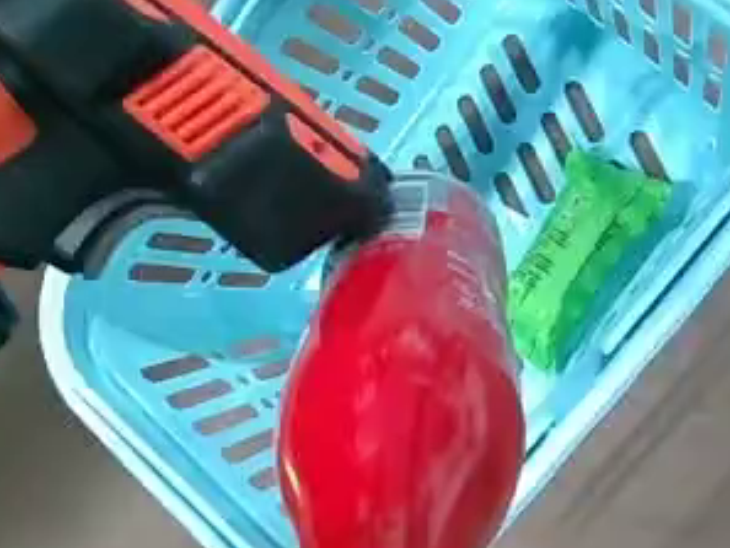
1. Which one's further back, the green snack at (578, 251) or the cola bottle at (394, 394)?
the green snack
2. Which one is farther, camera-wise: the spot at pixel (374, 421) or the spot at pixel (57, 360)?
the spot at pixel (57, 360)
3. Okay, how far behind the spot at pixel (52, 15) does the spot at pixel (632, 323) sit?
15.2 centimeters
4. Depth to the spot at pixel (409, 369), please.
16.7 centimeters
